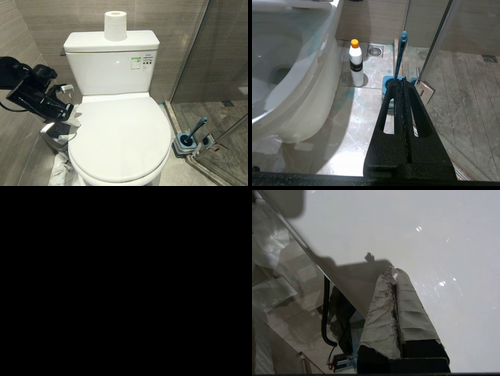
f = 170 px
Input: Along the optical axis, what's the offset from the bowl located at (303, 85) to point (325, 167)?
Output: 24.4cm.
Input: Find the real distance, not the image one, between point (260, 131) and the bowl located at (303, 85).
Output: 14.5cm.
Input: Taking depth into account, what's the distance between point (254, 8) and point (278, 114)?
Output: 39.6cm.
